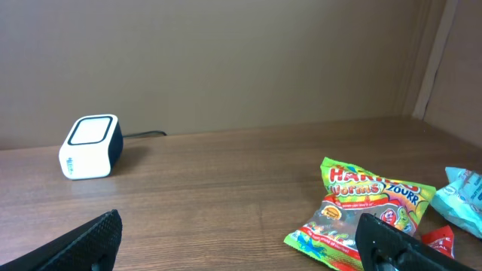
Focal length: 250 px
Find: distance between gripper tips and the tissue packet seen at (x=457, y=199). I need it in inches. A rough figure will do. Answer: 14 in
The red pack seen at (x=437, y=239) is to the right of the end effector, true? Answer: Yes
What's the depth to the red pack seen at (x=437, y=239) (inches)? A rough figure will do. Answer: 11 in
